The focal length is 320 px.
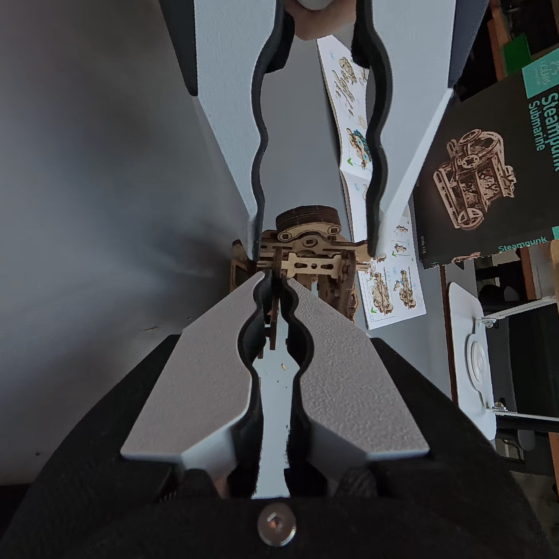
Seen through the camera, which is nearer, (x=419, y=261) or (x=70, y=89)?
(x=70, y=89)

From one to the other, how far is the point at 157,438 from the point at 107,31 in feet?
0.660

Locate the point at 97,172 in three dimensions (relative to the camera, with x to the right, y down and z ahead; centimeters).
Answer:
(-8.4, -4.8, 15.4)

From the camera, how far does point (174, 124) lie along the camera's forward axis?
7.49 inches

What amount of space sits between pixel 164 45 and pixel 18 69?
8.4 cm

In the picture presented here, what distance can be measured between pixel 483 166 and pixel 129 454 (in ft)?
1.441

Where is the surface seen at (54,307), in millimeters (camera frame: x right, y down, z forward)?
(-91, 12, 130)

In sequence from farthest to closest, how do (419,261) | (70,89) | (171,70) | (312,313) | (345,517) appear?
(419,261) → (171,70) → (70,89) → (312,313) → (345,517)

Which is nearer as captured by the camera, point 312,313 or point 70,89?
point 312,313

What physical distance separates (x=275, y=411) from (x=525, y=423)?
1.309m

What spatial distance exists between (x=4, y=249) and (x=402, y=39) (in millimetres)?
156

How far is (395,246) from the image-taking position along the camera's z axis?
0.362 metres

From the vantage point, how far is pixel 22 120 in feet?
0.452

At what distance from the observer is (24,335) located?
0.121 m

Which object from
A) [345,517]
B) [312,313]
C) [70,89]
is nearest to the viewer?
[345,517]

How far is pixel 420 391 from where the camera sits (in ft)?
0.247

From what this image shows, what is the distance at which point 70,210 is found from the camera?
142mm

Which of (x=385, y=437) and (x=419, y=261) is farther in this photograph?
(x=419, y=261)

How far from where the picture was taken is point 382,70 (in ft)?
0.362

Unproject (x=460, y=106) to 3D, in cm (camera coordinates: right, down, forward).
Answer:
(22.4, -20.9, 40.8)

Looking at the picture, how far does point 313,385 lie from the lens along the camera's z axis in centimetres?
7.7

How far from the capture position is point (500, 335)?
1.221 m

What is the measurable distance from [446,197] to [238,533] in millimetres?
434
